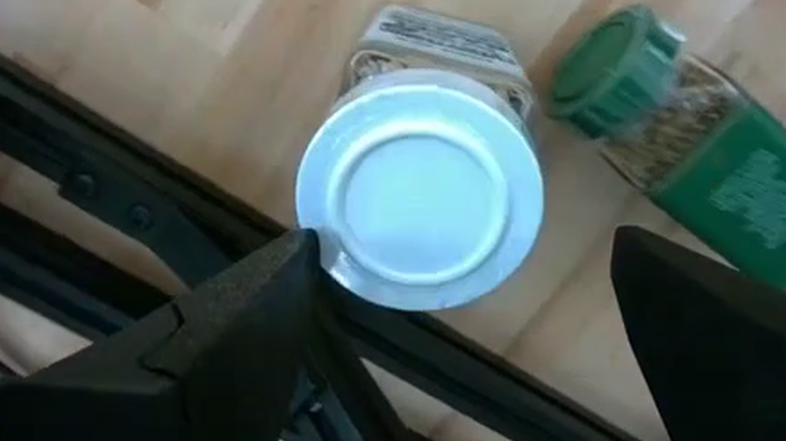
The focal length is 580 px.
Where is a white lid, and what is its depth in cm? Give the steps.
Position in the image: (418, 188)
Endpoints: (295, 189), (542, 189)
Span in pixels = 542 − 295 = 247 px
Actual span ≈ 4.5 cm
Distance = focal length × actual span / span in pixels = 580 × 4.5 / 247 = 10.6 cm
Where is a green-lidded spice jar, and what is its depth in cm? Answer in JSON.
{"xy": [716, 144], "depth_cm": 17.2}
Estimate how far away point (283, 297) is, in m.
0.087
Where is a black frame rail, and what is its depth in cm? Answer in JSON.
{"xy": [56, 141], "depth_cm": 19.0}
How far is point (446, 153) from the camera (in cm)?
10.3
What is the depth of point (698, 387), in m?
0.080
